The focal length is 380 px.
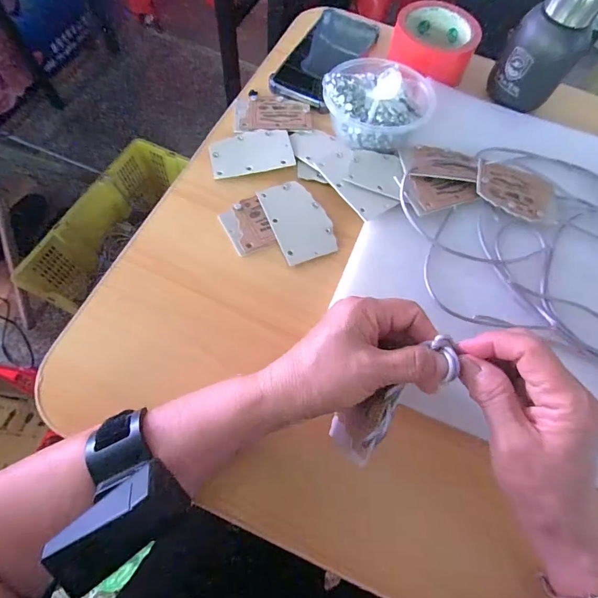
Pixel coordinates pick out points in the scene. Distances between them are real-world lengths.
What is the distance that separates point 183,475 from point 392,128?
351mm

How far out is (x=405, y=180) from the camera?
370mm

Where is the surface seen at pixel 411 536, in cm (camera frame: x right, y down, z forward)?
(8.5, 18.0, 28.5)

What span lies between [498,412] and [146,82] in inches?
72.97

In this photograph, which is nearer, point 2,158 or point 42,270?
point 42,270

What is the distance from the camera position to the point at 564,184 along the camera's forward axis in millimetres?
386

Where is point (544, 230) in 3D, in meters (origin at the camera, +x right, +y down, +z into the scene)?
(0.241, -0.068, 0.370)

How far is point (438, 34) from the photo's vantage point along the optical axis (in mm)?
480

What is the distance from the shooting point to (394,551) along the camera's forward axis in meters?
0.283

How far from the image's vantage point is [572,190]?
383 millimetres

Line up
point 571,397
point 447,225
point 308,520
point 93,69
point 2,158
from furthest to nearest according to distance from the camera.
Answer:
point 93,69 → point 2,158 → point 447,225 → point 308,520 → point 571,397

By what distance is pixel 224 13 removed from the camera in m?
0.813

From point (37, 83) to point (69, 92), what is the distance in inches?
4.26

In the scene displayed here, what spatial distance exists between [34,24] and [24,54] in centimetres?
10.5

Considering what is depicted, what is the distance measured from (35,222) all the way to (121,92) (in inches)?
26.15

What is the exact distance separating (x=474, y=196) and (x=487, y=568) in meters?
0.315

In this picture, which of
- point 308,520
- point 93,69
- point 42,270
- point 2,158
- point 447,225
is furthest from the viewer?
point 93,69

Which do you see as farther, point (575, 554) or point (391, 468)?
point (391, 468)

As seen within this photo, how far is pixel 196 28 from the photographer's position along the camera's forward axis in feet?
5.202

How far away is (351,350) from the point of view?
0.747ft

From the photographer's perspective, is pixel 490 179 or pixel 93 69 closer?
pixel 490 179

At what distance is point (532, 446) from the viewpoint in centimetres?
20.9

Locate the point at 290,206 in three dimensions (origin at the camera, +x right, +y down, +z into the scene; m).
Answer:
(-0.008, -0.090, 0.368)
